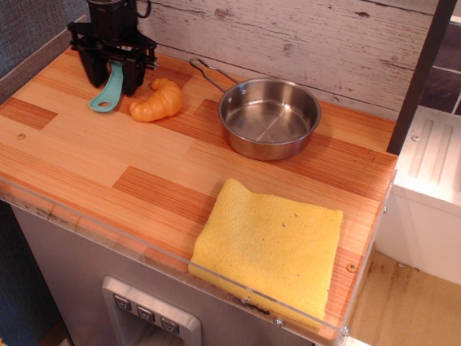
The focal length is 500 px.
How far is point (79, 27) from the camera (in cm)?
52.3
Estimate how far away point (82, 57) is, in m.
0.532
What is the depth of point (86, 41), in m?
0.527
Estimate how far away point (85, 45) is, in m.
0.525
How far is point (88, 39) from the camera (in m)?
0.527
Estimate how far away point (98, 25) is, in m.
0.499
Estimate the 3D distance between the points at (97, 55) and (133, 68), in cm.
5.6
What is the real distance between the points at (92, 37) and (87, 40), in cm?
1.5
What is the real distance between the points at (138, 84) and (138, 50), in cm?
5.0
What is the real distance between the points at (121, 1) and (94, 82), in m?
0.111
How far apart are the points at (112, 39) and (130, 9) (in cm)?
3.8
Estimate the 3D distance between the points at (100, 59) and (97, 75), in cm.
1.8
